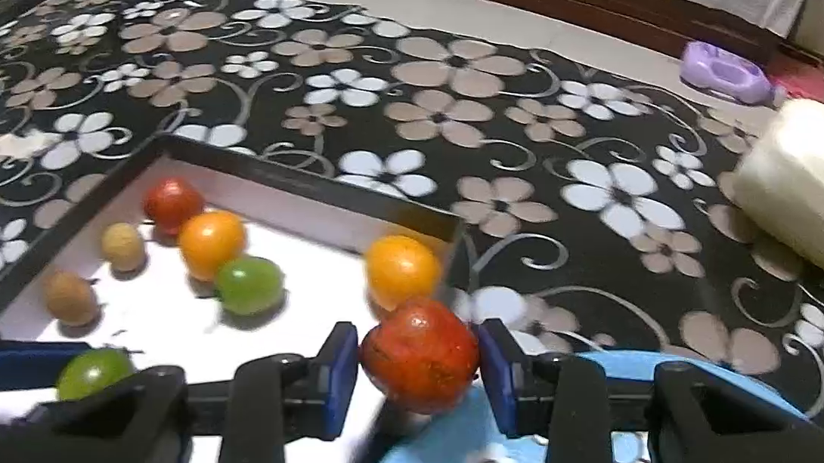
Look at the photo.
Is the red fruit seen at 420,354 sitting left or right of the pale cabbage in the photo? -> left
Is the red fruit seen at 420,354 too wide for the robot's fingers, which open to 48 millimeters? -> No
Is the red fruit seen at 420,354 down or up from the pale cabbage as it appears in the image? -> down
